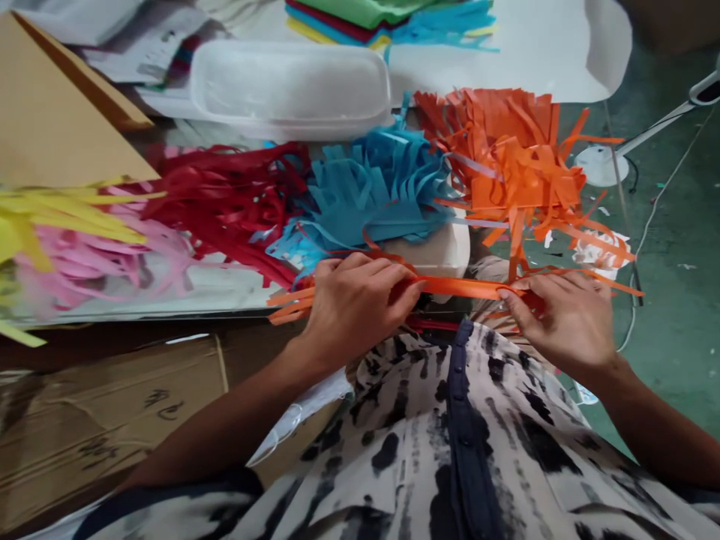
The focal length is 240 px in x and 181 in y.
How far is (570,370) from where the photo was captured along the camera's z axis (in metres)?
0.168

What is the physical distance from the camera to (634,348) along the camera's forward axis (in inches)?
32.05

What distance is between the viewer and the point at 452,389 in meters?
0.304

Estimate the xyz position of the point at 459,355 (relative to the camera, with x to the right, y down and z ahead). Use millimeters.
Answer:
(176, 204, 391)

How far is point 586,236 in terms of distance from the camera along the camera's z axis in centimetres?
21.4

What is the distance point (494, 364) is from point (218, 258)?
1.501ft

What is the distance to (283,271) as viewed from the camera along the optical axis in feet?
0.998

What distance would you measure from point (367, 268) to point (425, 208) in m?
0.127

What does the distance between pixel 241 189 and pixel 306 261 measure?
0.120 meters

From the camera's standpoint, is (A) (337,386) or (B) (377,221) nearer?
(B) (377,221)

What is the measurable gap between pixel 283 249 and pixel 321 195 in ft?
0.293

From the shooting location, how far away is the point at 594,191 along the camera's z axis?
35.65 inches

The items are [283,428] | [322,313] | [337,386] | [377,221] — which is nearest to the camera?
[322,313]

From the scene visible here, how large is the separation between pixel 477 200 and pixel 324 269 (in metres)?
0.202

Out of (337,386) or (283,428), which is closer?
(283,428)

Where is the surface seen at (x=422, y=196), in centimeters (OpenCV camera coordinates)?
(7.4, -11.6, 27.1)

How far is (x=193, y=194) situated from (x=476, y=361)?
48.5 centimetres

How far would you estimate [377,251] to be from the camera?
10.82 inches

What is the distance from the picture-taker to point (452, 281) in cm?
24.9

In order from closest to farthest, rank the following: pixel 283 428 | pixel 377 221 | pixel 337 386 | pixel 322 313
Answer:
pixel 322 313 < pixel 377 221 < pixel 283 428 < pixel 337 386

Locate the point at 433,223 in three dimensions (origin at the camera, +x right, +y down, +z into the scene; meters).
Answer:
(0.088, -0.076, 0.275)

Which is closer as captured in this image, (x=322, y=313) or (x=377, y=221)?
(x=322, y=313)

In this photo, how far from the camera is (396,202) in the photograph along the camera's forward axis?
10.94 inches
